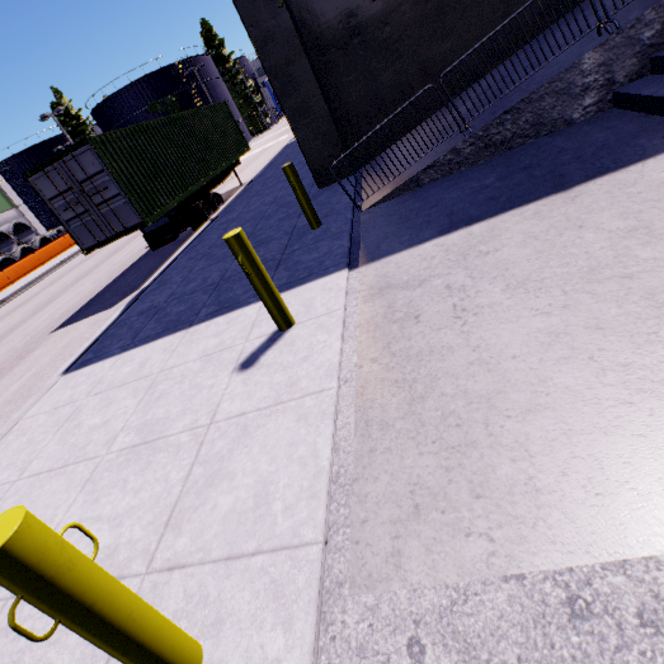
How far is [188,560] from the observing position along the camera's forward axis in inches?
102

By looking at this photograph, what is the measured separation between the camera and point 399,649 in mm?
1806

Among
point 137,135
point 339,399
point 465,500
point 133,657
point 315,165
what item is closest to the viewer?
point 133,657

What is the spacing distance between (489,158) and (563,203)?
2.57m

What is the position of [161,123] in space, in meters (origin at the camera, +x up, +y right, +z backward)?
(6.80, -5.55, -12.83)

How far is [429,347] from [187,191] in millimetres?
12156

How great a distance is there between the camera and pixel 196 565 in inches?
100

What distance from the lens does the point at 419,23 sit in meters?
8.15

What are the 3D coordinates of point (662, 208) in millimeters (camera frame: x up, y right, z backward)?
(1057, 2813, -3428)

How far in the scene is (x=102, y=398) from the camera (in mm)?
5195

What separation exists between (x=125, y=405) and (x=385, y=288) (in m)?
3.27

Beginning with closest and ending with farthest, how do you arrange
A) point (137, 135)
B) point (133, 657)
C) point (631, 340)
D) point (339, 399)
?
point (133, 657), point (631, 340), point (339, 399), point (137, 135)

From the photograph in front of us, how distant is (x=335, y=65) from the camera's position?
867 centimetres

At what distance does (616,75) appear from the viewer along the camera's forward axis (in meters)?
5.62

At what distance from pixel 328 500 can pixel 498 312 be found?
1943 mm

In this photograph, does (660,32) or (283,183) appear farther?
(283,183)

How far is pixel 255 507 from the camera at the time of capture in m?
2.70

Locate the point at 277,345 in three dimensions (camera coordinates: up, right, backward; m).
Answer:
(-0.14, -0.58, -4.32)

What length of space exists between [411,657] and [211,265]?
24.9ft

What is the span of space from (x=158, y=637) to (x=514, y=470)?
188 centimetres

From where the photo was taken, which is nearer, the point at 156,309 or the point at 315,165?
the point at 156,309

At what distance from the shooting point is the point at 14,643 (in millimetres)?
2671
